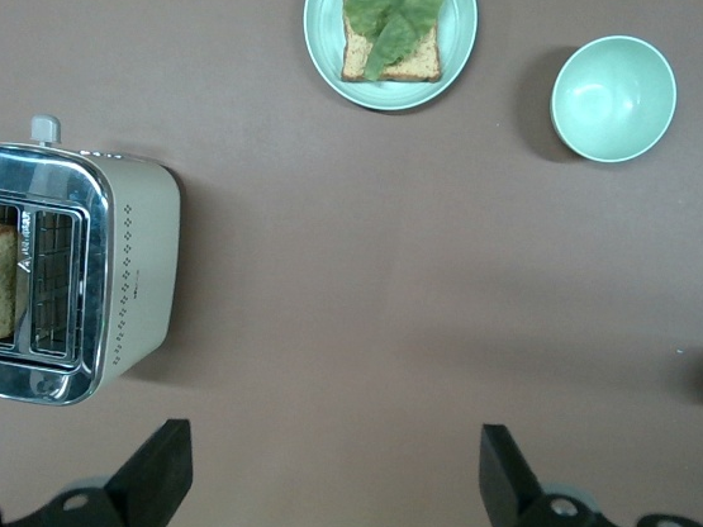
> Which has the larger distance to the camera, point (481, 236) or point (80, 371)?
point (481, 236)
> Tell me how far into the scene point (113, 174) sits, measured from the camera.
47.9 centimetres
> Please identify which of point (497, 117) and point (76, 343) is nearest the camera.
point (76, 343)
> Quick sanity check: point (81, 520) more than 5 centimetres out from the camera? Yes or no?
yes
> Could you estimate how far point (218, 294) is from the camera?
64.6 centimetres
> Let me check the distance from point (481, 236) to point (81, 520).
56.3 centimetres
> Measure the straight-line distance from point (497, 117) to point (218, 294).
41.6 centimetres
